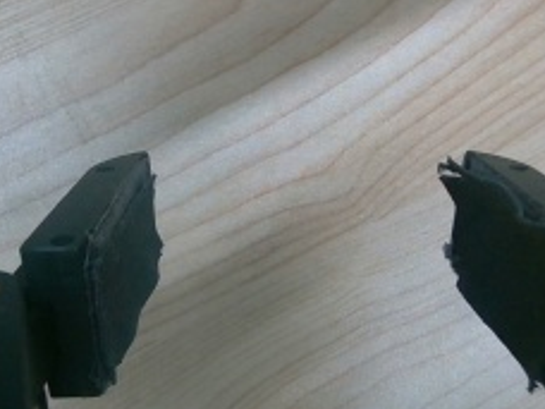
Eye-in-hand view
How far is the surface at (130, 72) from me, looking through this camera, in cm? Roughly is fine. 15
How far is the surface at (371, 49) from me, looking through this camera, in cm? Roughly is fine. 15
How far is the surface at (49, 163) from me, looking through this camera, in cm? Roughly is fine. 14
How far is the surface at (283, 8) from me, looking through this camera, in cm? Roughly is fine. 15
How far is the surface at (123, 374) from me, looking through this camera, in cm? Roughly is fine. 13
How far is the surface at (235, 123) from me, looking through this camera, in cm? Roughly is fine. 15
